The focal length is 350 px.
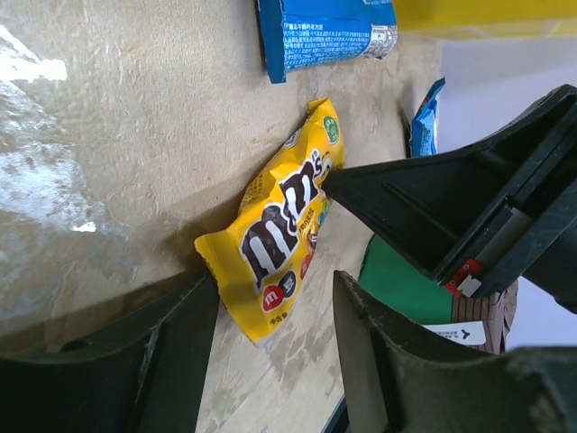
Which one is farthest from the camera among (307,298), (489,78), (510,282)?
(489,78)

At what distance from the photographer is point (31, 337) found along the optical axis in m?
0.095

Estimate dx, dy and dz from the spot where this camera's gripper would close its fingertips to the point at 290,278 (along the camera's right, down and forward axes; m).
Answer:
(0.007, 0.003, 0.014)

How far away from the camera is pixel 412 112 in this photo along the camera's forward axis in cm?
39.0

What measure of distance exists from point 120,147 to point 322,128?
106 millimetres

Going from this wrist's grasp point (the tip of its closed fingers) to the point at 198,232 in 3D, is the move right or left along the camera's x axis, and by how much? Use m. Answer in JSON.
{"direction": "left", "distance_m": 0.031}

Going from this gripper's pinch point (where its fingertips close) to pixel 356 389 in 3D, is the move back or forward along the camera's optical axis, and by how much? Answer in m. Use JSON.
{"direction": "back", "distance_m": 0.054}

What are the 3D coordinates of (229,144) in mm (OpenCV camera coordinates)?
(-28, -32, 152)

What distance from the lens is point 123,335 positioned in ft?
0.263

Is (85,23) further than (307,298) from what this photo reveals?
No

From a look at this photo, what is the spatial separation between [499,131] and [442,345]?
115mm

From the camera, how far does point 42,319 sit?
9.7 centimetres

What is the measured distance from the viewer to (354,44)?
0.612ft

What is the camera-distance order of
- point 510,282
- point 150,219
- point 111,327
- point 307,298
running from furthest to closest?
point 307,298 > point 510,282 > point 150,219 > point 111,327

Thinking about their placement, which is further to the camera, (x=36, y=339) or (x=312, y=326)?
(x=312, y=326)

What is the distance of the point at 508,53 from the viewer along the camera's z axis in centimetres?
48.9

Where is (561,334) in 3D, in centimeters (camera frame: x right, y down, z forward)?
(44.0, 18.9, 57.3)

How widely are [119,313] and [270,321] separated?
0.064 metres

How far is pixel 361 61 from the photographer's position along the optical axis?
25.8cm

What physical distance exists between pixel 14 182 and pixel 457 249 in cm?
16.4

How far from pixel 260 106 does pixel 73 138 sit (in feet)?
0.287

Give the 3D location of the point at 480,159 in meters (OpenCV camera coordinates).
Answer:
(0.083, -0.027, 0.155)

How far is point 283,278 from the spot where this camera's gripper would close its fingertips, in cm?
1.0

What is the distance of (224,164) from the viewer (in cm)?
15.0

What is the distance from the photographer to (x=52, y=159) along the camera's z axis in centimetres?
9.4

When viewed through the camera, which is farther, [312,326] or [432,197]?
[312,326]
